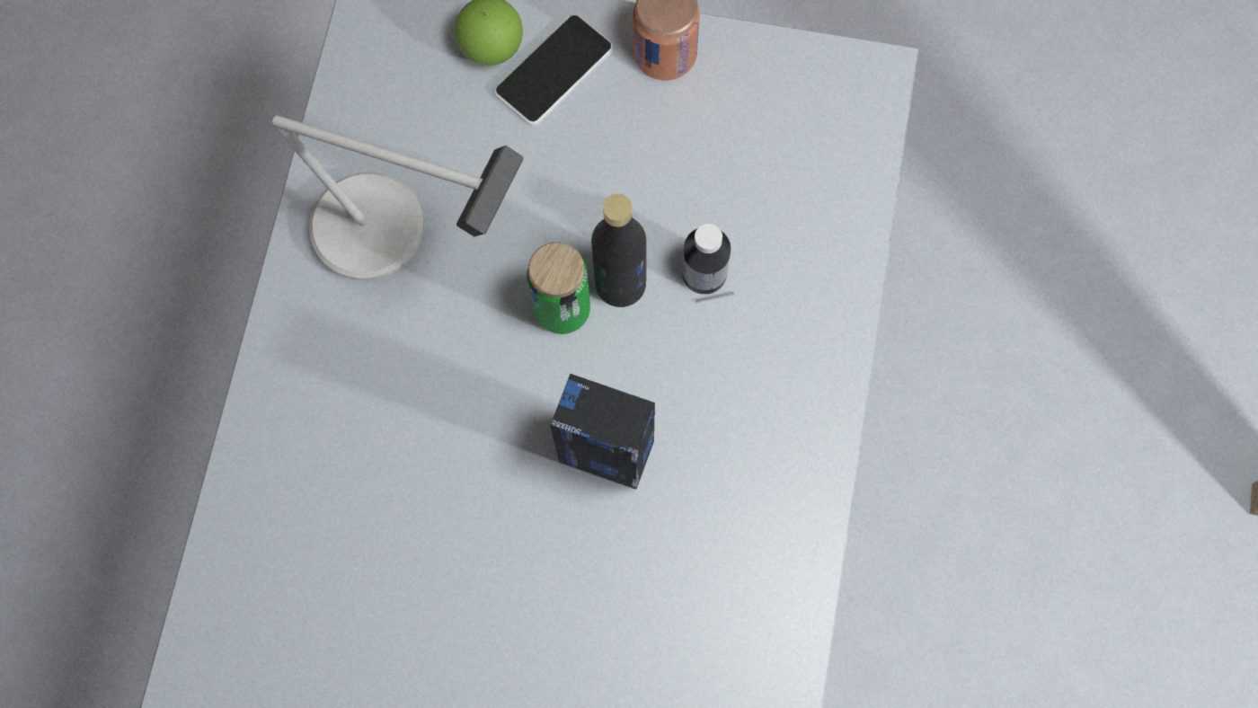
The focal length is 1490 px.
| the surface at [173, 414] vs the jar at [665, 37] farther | The surface at [173, 414] |
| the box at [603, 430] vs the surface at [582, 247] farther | The surface at [582, 247] |
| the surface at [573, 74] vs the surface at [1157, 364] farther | The surface at [1157, 364] |
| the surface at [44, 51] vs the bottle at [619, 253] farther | The surface at [44, 51] |
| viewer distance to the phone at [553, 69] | 182 cm |
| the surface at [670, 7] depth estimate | 172 cm |
